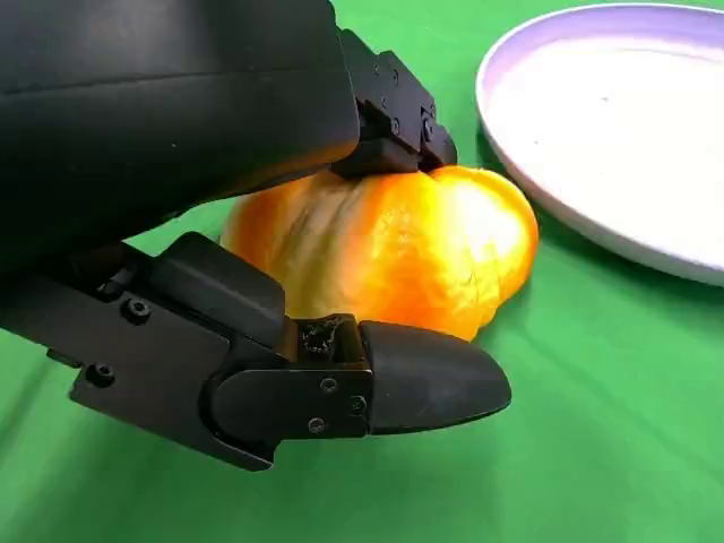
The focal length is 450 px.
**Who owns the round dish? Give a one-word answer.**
Unknown

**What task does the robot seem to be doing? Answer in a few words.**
Grasping the bread-like item

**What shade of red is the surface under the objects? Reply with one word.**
Green

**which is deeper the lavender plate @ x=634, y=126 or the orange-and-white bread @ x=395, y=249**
The lavender plate.

